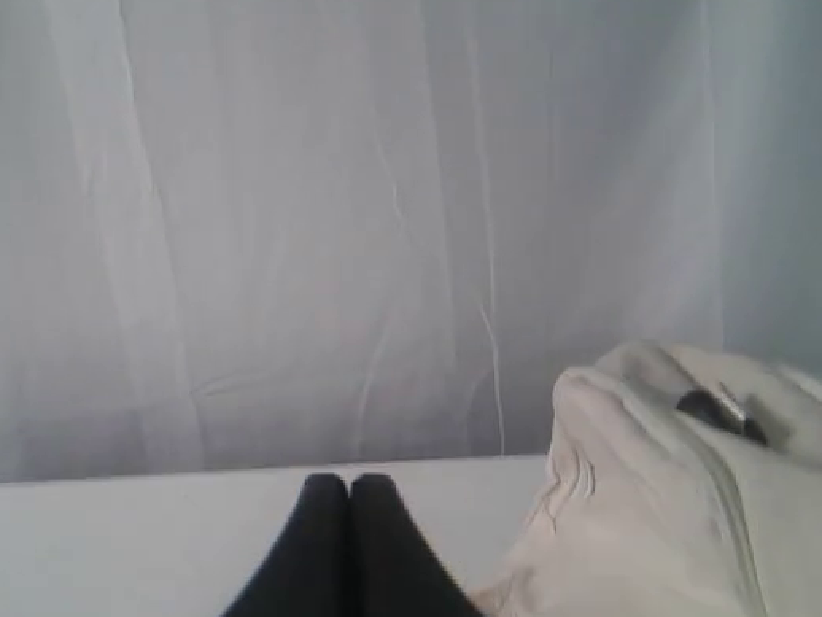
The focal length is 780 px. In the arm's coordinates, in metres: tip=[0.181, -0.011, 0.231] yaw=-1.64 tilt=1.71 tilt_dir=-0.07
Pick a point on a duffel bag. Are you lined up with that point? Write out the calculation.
Duffel bag: pixel (674, 519)
Going straight down, the gripper lands: below the image
Offset right in the image: about 0.122 m
Offset up in the image: about 0.162 m
Image right, in the arm's axes = (cos(yaw), sin(yaw)) = (cos(-1.64), sin(-1.64)) = (-0.069, -0.998)
Image up, in the arm's axes = (-sin(yaw), cos(yaw)) = (0.998, -0.069)
Move = offset right * image right + offset up * image up = 0.122 * (-0.069, -0.998) + 0.162 * (0.998, -0.069) = (0.153, -0.133) m
Target = tip + move = (0.181, -0.011) + (0.153, -0.133) = (0.334, -0.144) m
Length of the move = sqrt(0.153^2 + (-0.133)^2) = 0.203 m
Lined up (within 0.02 m)? 0.203 >= 0.02, so no
